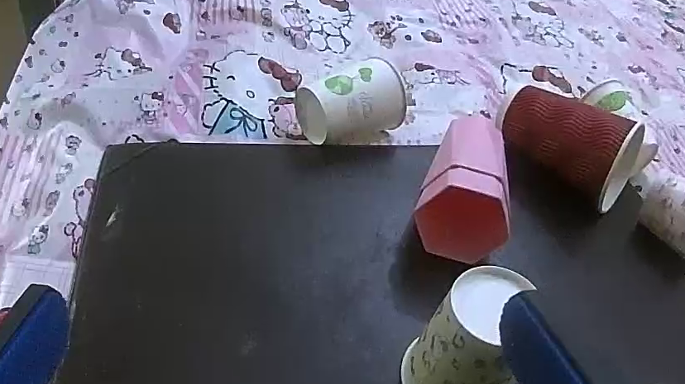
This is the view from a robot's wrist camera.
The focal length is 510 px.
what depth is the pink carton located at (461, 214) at 12.8 in or so.
